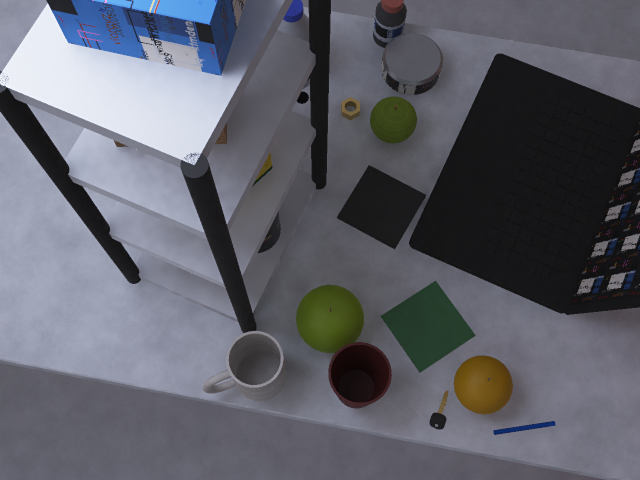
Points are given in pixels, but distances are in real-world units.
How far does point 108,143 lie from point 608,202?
2.179ft

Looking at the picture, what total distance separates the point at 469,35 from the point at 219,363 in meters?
0.595

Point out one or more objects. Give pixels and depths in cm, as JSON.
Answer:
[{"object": "tile", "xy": [427, 326], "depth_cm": 103.8}, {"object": "nut", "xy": [350, 103], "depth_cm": 114.1}]

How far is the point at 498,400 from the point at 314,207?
348mm

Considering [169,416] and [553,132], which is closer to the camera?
[553,132]

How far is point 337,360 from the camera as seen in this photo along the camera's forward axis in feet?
3.092

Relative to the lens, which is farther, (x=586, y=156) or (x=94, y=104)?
(x=586, y=156)

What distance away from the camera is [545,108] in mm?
1133

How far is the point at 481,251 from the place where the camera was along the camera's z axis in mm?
1062

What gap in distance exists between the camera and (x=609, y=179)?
1.097 m

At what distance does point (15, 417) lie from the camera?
1.807 m

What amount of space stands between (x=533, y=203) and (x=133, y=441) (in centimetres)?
110.7

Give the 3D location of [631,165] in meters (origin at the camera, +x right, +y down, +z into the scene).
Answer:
(0.413, -0.099, 1.076)

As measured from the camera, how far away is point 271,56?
0.793 metres

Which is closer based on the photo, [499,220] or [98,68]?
[98,68]

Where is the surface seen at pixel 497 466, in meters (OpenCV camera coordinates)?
(0.388, 0.495, 1.774)

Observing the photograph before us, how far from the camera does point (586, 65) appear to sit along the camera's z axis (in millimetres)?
1171

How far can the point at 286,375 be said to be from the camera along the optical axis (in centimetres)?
101.7
